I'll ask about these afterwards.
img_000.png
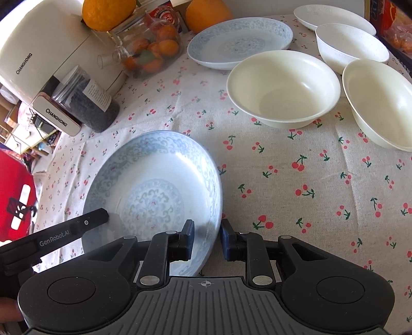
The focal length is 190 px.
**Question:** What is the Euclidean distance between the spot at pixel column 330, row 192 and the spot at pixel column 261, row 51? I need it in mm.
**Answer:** 238 millimeters or so.

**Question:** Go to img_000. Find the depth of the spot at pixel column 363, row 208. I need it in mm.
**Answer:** That's 128 millimeters.

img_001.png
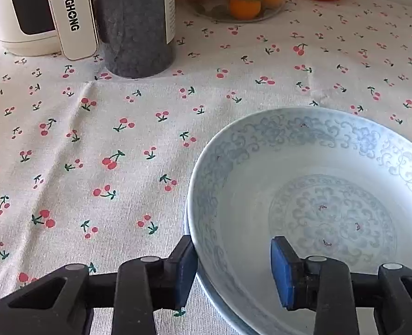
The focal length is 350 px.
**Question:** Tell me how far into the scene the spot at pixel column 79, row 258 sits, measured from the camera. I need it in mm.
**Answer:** Roughly 200 millimeters.

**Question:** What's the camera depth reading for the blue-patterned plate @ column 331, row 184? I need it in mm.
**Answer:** 211 millimeters from the camera.

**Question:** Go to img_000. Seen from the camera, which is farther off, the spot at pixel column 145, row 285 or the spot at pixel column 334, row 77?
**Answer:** The spot at pixel column 334, row 77, by depth.

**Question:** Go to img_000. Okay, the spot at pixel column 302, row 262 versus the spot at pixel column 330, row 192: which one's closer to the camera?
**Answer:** The spot at pixel column 302, row 262, I think.

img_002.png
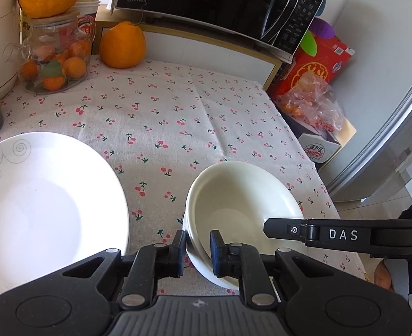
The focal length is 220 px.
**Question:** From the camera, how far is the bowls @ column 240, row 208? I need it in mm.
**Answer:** 200 millimeters from the camera.

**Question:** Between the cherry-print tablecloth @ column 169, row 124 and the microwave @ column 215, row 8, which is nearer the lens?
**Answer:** It looks like the cherry-print tablecloth is nearer.

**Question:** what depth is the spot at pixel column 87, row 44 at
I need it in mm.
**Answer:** Roughly 298 millimeters from the viewpoint.

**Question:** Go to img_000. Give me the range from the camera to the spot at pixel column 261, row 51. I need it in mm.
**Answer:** Around 248 millimeters.

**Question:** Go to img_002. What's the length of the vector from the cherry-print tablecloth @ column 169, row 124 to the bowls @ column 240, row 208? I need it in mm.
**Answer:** Straight line: 178 millimeters.

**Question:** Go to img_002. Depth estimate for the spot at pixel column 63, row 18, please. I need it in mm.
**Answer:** 215 millimeters, roughly.

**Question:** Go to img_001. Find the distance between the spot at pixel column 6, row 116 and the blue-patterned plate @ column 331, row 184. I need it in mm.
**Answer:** 283 millimeters or so.

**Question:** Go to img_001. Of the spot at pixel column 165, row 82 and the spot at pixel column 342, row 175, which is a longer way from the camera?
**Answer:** The spot at pixel column 165, row 82 is further.

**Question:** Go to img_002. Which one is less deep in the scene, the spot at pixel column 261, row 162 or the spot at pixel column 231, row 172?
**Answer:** Closer: the spot at pixel column 231, row 172

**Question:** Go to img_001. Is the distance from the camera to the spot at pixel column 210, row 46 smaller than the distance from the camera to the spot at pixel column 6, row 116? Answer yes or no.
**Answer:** No.

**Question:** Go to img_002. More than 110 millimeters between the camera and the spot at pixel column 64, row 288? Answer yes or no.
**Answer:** No.

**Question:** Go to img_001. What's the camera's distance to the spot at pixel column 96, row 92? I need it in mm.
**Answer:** Approximately 291 millimeters.

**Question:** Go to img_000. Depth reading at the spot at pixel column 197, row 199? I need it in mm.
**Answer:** About 164 millimeters.

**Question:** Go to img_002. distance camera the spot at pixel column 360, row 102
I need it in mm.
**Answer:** Approximately 675 millimeters.

